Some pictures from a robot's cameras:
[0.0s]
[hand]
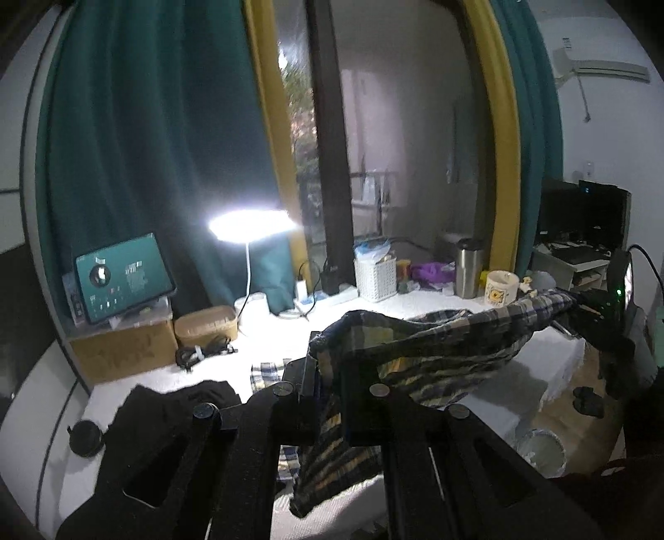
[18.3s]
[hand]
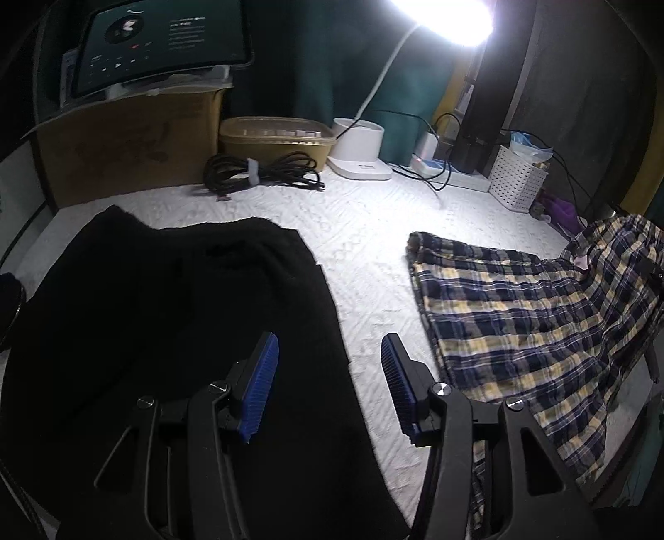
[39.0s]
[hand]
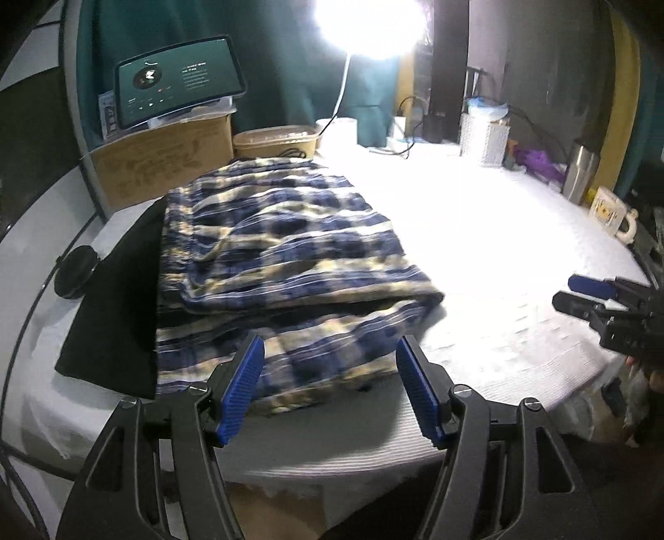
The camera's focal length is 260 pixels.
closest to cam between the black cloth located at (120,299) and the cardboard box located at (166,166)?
The black cloth.

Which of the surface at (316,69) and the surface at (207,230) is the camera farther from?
The surface at (316,69).

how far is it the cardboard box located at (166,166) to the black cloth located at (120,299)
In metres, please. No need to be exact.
About 0.25 m.

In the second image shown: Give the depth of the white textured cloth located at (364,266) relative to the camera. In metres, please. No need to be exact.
About 0.22 m.

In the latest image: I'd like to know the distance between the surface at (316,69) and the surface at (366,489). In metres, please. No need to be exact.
About 0.61 m.

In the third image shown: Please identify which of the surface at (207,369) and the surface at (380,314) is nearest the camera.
The surface at (207,369).

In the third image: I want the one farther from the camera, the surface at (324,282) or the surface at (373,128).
The surface at (373,128).

